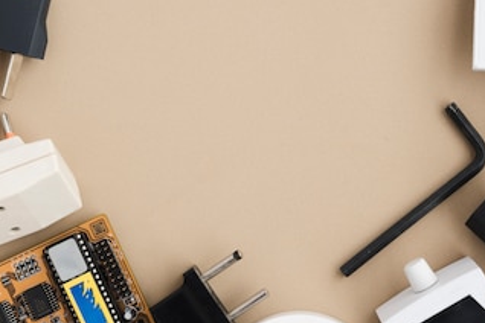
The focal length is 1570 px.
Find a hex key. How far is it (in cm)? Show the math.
Position in the image: (430, 198)
Opposite edges: (350, 275), (479, 136)
Apparent span = sqrt((479 - 350)**2 + (275 - 136)**2) = 190 px
Actual span ~ 7.0 cm
Depth = focal length * actual span / apparent span = 1570 * 7.0 / 190 = 57.8 cm
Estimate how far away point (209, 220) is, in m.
0.584
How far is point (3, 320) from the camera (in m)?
0.571
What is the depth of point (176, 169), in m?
0.584
